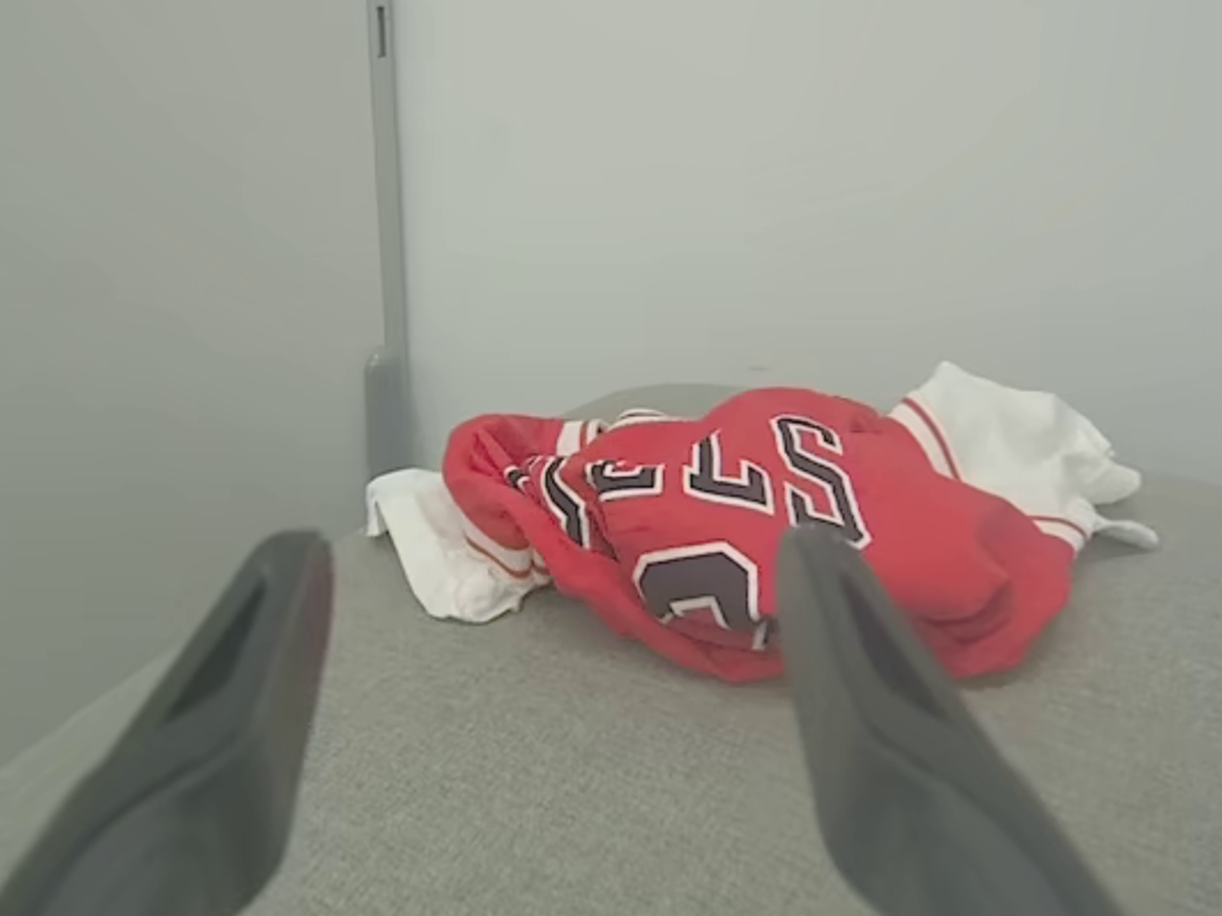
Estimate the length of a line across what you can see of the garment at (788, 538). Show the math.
True size ≈ 26.0 cm
Edges: (408, 580), (1094, 505)
Size in pixels = √((1094 - 408)² + (580 - 505)²) = 690 px
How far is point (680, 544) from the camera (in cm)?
33.3
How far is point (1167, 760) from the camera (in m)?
0.32
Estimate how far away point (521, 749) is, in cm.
33.1
